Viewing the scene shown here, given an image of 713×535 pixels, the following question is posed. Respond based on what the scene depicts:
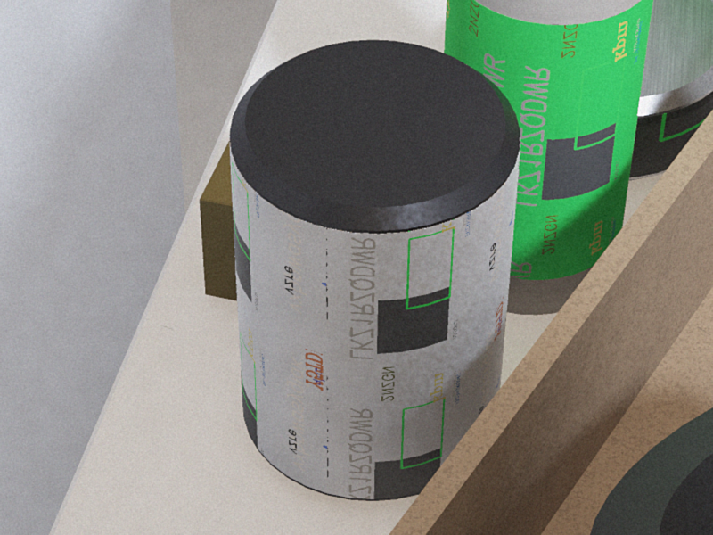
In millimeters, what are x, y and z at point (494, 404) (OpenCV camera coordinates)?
(33, 33, 485)

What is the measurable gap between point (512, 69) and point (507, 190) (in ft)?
0.194

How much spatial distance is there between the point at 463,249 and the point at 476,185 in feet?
0.056

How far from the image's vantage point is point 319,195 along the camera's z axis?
0.487 meters

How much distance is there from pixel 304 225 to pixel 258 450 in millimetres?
101

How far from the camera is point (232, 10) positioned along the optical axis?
1.787 meters

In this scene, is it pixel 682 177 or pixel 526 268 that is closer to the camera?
pixel 682 177

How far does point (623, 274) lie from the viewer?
0.521 m

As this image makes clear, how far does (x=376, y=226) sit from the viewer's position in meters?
0.484

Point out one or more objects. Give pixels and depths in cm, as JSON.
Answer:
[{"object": "can", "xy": [371, 261], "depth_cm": 49.1}]

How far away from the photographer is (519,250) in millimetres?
595

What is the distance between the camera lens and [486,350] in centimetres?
53.6

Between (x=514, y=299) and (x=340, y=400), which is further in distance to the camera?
(x=514, y=299)

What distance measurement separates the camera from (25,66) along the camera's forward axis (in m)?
1.082

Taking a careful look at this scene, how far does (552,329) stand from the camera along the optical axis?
1.653 feet

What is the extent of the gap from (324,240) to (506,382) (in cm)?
5.6

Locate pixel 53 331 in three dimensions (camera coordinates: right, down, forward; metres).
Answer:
(-0.182, 0.038, 1.209)
